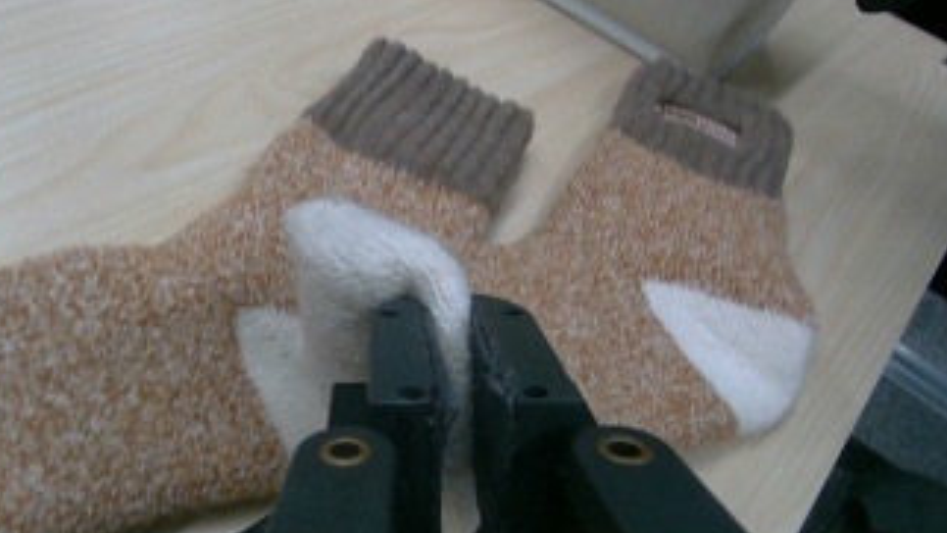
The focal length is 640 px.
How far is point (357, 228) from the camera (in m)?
0.126
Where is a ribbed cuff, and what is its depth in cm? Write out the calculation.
Position in the image: (404, 113)
Edges: (343, 81), (516, 168)
Size in the image = √((516 − 343)² + (168 − 81)²) = 194 px
Actual size ≈ 7.9 cm
Distance = focal length × actual size / size in the image = 640 × 7.9 / 194 = 26.1 cm
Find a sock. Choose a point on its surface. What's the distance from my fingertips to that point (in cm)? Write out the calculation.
Where the fingertips would meet: at (448, 346), depth ≈ 11.4 cm
Sock: at (651, 278), depth ≈ 22.7 cm
Forward = object depth − fingertip depth = 22.7 − 11.4 = 11.3 cm
Right of the fingertips ≈ 8.2 cm
Down from the fingertips ≈ -1.7 cm
Total distance = √(forward² + right² + down²) = √(11.3² + 8.2² + (-1.7)²) = 14.1 cm
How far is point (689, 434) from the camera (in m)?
0.200
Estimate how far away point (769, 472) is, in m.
0.211
